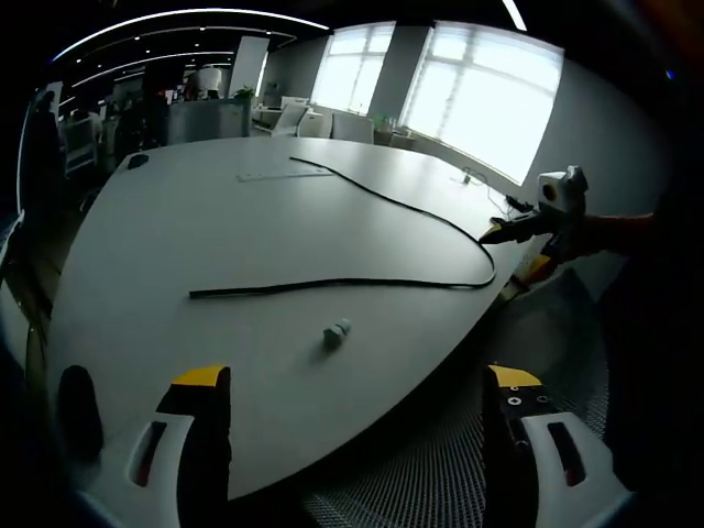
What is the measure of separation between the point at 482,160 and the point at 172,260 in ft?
9.057

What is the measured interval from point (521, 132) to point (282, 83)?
6.327 m

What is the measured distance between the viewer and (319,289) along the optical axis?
30.6 cm

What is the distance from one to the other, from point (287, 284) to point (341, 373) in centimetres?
13.8

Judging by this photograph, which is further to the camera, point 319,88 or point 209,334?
point 319,88

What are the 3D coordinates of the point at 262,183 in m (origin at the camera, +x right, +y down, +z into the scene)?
(-0.237, -0.212, 0.527)

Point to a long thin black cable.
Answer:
[330,282]

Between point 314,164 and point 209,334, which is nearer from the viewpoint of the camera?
point 209,334

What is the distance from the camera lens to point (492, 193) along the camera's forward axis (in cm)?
144.3

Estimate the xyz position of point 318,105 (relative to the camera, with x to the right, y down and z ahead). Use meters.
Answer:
(-0.817, -3.491, 4.091)

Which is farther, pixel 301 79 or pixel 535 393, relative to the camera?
pixel 301 79

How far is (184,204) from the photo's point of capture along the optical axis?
1.234ft

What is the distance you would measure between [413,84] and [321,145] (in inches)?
100.65

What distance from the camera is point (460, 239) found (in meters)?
0.566

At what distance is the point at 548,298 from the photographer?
0.274 m

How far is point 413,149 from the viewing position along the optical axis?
2.678 m

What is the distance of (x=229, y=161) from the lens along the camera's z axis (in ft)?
2.015

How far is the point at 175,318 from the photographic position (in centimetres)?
20.3
